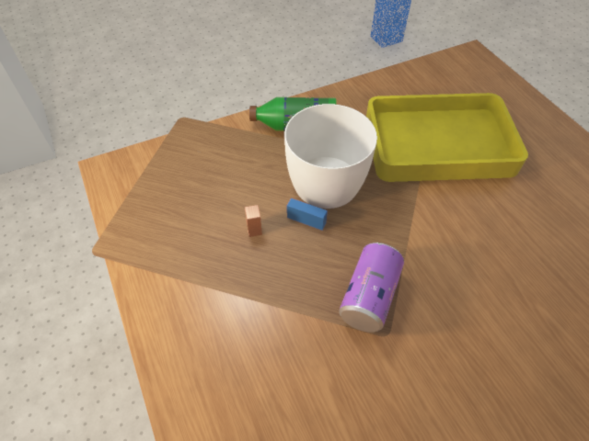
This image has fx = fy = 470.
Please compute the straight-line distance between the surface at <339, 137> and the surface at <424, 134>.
Approximately 190 mm.
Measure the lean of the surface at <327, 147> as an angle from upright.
Approximately 13 deg.
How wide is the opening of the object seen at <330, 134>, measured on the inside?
Approximately 147 mm.
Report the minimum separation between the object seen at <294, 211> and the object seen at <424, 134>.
Approximately 146 mm.
